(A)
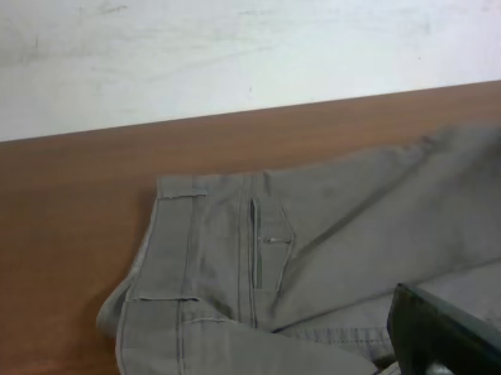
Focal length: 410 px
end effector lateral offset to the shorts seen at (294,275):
right 0.08 metres
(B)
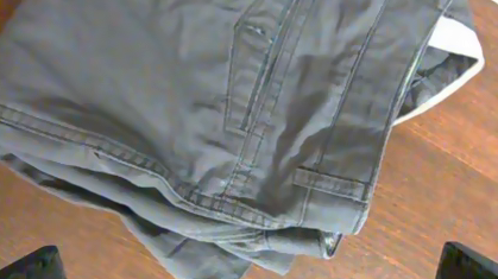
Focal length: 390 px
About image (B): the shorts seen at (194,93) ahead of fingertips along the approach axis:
0.17 metres
